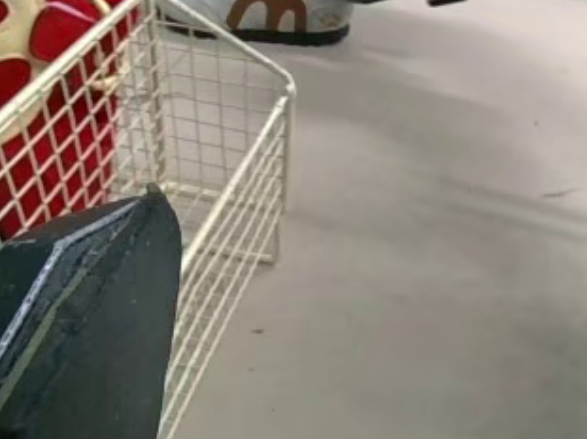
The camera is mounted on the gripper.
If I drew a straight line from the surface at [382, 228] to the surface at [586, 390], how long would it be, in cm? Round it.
14 cm.

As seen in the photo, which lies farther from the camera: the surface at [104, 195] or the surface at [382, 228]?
The surface at [382, 228].

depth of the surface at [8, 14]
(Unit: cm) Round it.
27 cm.

